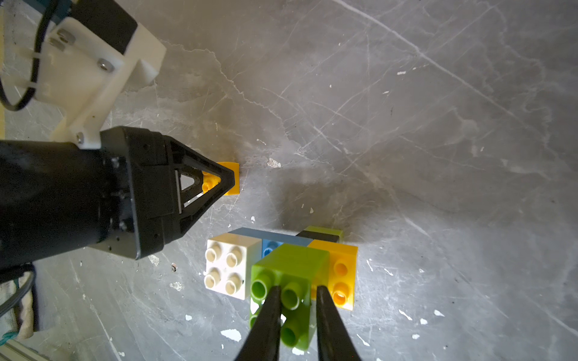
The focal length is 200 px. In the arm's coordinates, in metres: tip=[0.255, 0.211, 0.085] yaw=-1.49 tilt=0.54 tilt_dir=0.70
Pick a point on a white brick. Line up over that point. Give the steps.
White brick: at (229, 268)
Spot straight below the gripper: (298, 295)
Error right in the picture: about -0.048 m
Error up in the picture: about 0.000 m
Picture right, in the arm's axes = (cos(yaw), sin(yaw)) = (cos(-1.49), sin(-1.49)) = (0.081, -0.997)
Picture up, in the arm's axes = (-sin(yaw), cos(yaw)) = (0.997, 0.081)
Move = error right * picture right + error up * picture up = -0.048 * (0.081, -0.997) + 0.000 * (0.997, 0.081) = (-0.004, 0.048) m
Target = tip + move = (0.255, 0.211) + (-0.004, 0.048) = (0.251, 0.259) m
Distance to move = sqrt((-0.004)^2 + 0.048^2) = 0.048 m
Lined up already (within 0.02 m)? 0.048 >= 0.02, so no
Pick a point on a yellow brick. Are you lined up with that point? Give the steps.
Yellow brick: at (342, 271)
Spot straight below the gripper: (298, 295)
Error right in the picture: about 0.017 m
Error up in the picture: about 0.004 m
Picture right, in the arm's axes = (cos(yaw), sin(yaw)) = (cos(-1.49), sin(-1.49)) = (0.081, -0.997)
Picture up, in the arm's axes = (-sin(yaw), cos(yaw)) = (0.997, 0.081)
Move = error right * picture right + error up * picture up = 0.017 * (0.081, -0.997) + 0.004 * (0.997, 0.081) = (0.005, -0.017) m
Target = tip + move = (0.255, 0.211) + (0.005, -0.017) = (0.260, 0.194) m
Distance to move = sqrt(0.005^2 + (-0.017)^2) = 0.018 m
Lined up (within 0.02 m)? 0.018 < 0.02, so yes
